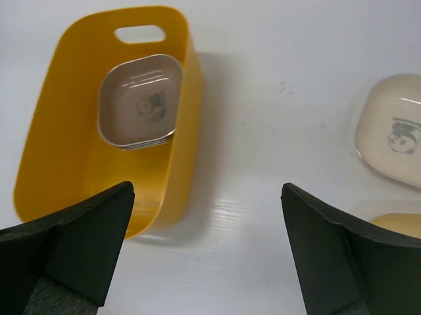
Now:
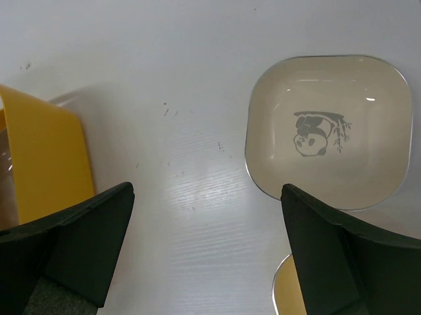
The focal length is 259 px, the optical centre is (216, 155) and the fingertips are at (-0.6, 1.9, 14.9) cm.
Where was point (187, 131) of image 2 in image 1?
[296, 108]
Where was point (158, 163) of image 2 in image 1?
[264, 126]
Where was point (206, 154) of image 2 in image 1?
[309, 129]
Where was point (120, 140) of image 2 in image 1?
[234, 100]
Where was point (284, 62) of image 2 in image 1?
[402, 76]
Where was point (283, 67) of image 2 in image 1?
[397, 81]
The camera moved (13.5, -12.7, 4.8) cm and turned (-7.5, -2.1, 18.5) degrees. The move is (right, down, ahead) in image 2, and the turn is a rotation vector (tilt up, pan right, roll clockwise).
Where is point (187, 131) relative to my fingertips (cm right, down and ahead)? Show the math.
Match in image 1: (296, 108)
Lens distortion: small
With the camera's turn undone = (296, 108) rotated by (7.5, 2.1, -18.5) degrees = (284, 46)
Parallax in x = 284 - 187 = 97 px
Pixels from centre = 284 - 216 = 68 px
Depth = (focal length · move right - pixels from centre · move ahead) / parallax = (259 · 13.5 - 68 · 4.8) / 97 = (3496.5 - 326.4) / 97 = 3170.1 / 97 = 32.7 cm
Right of the camera = (x - centre x) · depth / focal length = (187 - 216) · 32.7 / 259 = -3.7 cm
Down from the camera = (y - centre y) · depth / focal length = (131 - 155) · 32.7 / 259 = -3.0 cm
Offset = (right, down, depth) - fingertips = (-3.7, -3.0, 32.7) - (-0.6, 1.9, 14.9) = (-3.1, -4.9, 17.8) cm
Between the fingers? no
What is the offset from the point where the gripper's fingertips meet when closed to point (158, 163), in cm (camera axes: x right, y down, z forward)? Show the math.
Match in image 1: (264, 126)
Lens distortion: small
With the camera's turn undone = (264, 126) rotated by (7.5, 2.1, -18.5) degrees = (258, 75)
Parallax in x = 258 - 158 = 100 px
Pixels from centre = 258 - 216 = 42 px
Depth = (focal length · move right - pixels from centre · move ahead) / parallax = (259 · 13.5 - 42 · 4.8) / 100 = (3496.5 - 201.6) / 100 = 3294.9 / 100 = 32.9 cm
Right of the camera = (x - centre x) · depth / focal length = (158 - 216) · 32.9 / 259 = -7.4 cm
Down from the camera = (y - centre y) · depth / focal length = (163 - 155) · 32.9 / 259 = 1.0 cm
Offset = (right, down, depth) - fingertips = (-7.4, 1.0, 32.9) - (-0.6, 1.9, 14.9) = (-6.8, -0.9, 18.0) cm
Between the fingers? no
